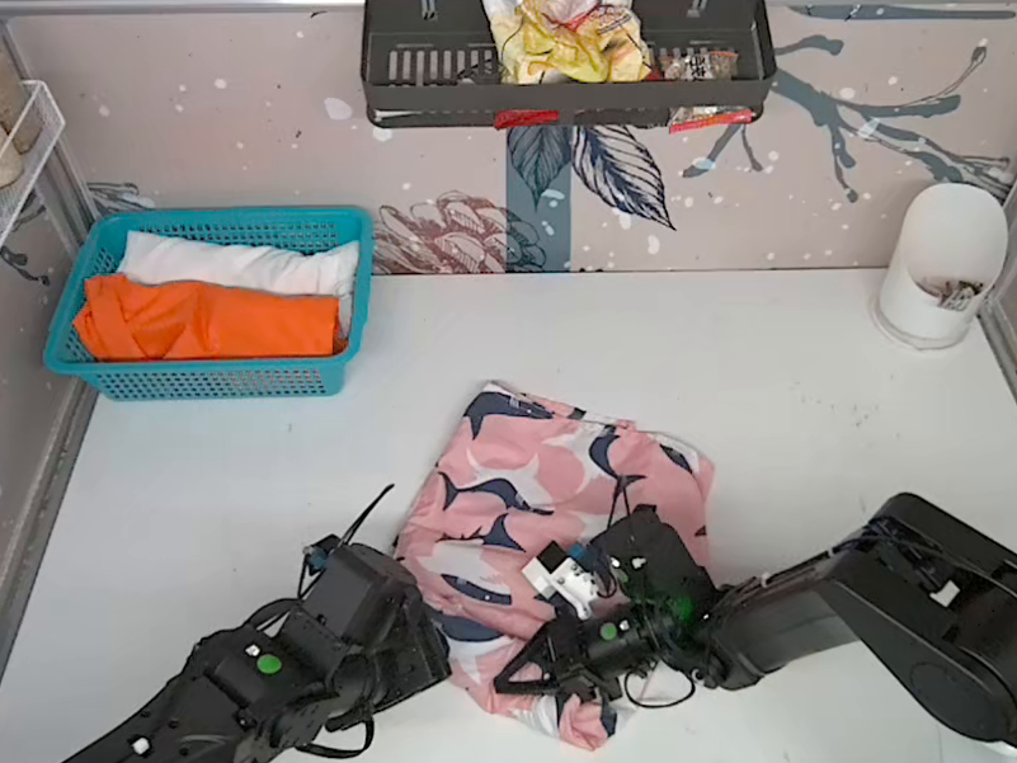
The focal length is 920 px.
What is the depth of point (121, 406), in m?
1.09
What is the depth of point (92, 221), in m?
1.18
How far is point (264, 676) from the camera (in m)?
0.59
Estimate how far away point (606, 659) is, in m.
0.82
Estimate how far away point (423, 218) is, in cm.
122.2
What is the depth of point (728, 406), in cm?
110.0
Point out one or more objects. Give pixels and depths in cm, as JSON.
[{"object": "white shorts", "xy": [330, 274], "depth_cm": 113.9}, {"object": "orange cloth", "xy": [117, 316], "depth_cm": 108.1}, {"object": "teal plastic basket", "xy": [238, 302], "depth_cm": 111.8}, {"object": "white mannequin head", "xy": [954, 234], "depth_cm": 112.1}]
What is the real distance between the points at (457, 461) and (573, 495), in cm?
13.3
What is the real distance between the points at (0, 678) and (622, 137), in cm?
90.4
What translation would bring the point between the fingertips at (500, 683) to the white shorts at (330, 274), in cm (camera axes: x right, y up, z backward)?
-21.1, 41.1, -26.3
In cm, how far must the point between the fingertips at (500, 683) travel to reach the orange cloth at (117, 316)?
60.9
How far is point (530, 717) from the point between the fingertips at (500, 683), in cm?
5.0
